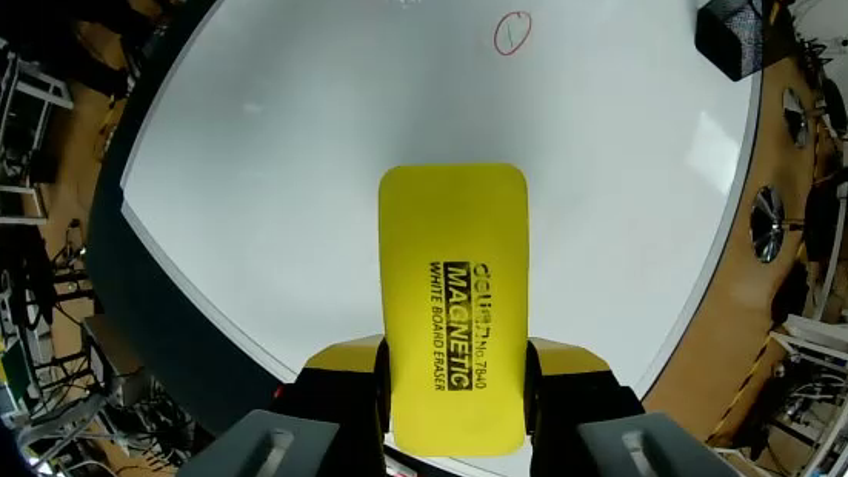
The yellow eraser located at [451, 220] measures 4 cm across.
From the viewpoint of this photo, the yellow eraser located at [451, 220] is 9 cm away.
